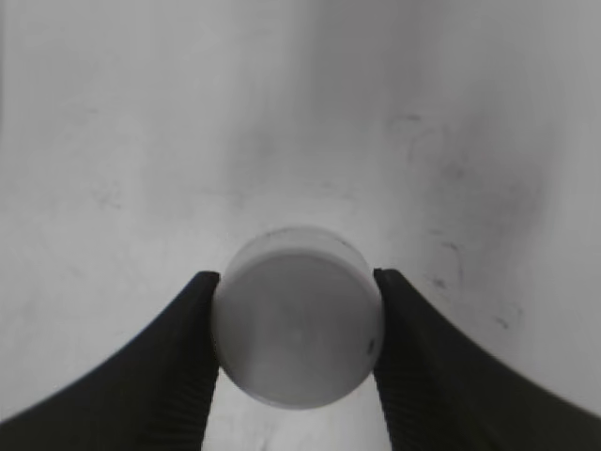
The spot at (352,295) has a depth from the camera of 10.2 centimetres.
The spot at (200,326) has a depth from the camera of 9.4 centimetres.
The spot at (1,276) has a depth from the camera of 18.3 centimetres.
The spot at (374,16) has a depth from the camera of 16.3 centimetres.
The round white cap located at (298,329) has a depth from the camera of 10.3 centimetres.
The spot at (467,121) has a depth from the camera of 16.8 centimetres.
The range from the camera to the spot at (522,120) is 16.7 centimetres.
